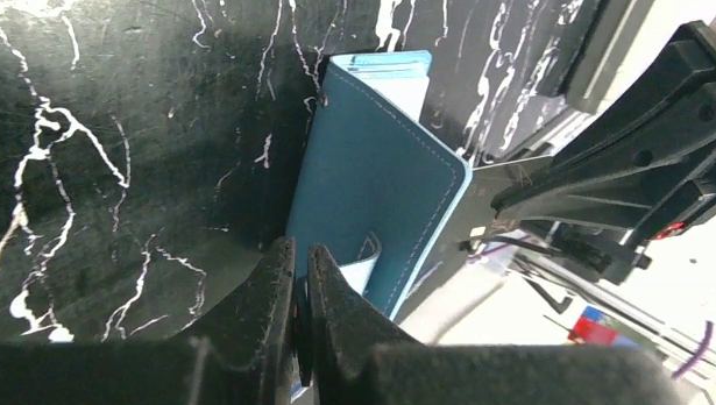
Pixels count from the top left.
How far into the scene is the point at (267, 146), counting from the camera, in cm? roughly 20.1cm
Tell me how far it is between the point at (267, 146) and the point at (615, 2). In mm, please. roughly 459mm
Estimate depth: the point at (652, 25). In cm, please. roughly 51.9cm
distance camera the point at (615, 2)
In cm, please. roughly 51.3cm
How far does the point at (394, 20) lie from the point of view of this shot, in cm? roughly 23.0cm
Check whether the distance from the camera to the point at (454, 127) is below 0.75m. yes
